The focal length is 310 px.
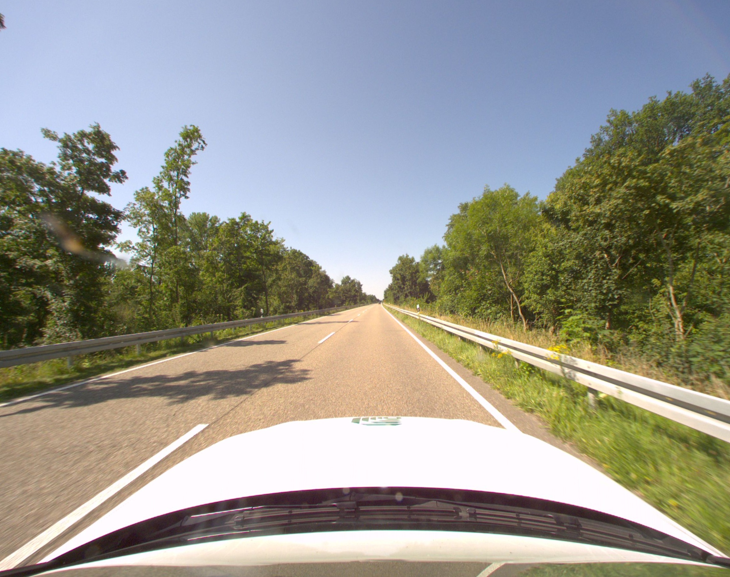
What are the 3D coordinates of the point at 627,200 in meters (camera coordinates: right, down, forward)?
(6.51, -2.15, 7.51)

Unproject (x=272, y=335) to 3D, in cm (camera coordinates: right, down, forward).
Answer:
(-463, 234, 1543)

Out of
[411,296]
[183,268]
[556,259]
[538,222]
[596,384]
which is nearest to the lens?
[596,384]

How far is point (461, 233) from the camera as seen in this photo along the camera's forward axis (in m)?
17.0

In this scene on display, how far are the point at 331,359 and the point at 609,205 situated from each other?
8306 millimetres

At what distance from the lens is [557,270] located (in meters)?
11.5

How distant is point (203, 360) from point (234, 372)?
7.86 ft

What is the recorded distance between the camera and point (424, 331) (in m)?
13.2

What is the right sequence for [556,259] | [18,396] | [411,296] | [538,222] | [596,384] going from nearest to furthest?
[596,384] < [18,396] < [556,259] < [538,222] < [411,296]

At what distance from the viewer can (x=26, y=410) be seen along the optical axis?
4.78 m

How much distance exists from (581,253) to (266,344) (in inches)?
434

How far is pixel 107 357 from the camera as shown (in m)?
10.2

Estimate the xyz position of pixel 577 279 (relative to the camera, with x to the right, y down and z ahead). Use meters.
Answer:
(7.47, -0.29, 10.60)

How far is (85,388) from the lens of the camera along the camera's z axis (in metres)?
5.98

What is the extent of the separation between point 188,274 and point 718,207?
27.9m

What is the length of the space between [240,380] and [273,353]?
11.1 feet

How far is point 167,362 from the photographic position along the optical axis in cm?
850

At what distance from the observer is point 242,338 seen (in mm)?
14195

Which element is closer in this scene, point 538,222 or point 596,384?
point 596,384

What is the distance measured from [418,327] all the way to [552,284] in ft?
20.2

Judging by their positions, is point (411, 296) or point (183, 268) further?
point (411, 296)

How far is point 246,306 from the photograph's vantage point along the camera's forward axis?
33803 mm

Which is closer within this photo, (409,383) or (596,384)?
(596,384)
